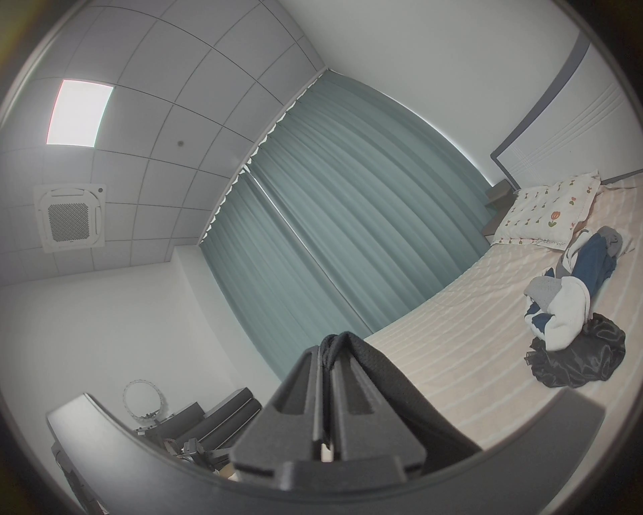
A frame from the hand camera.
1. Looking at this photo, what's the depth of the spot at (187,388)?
Around 149.7 centimetres
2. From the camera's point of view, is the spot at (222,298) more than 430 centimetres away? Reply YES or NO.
NO
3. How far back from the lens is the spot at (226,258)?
Around 240.5 centimetres
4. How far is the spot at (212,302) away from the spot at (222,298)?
Around 20.6 centimetres
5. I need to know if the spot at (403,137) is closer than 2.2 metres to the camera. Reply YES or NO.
YES
